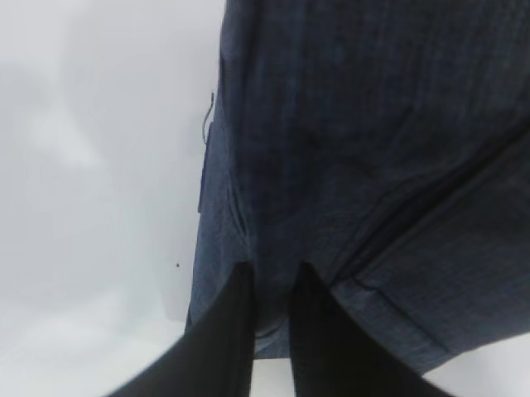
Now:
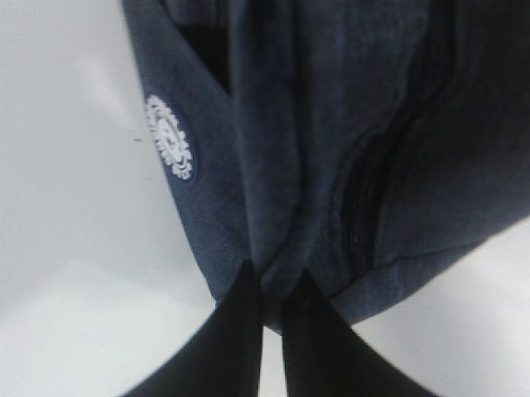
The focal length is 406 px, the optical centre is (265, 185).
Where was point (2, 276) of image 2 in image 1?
out of view
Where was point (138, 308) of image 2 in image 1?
out of view
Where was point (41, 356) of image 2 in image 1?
out of view
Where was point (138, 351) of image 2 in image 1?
out of view
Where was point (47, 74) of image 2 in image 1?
[90, 229]
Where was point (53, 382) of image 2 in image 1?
out of view
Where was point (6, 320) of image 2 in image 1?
out of view
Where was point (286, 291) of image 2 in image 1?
on the gripper
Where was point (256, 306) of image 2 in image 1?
on the gripper
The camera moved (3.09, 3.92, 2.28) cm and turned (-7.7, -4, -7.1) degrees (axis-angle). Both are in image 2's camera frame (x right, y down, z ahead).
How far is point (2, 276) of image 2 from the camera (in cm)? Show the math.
In image 1: out of view, so can't triangulate
Depth ≈ 18.4 cm
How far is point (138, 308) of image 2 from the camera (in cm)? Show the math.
In image 1: out of view, so can't triangulate
Depth ≈ 18.7 cm
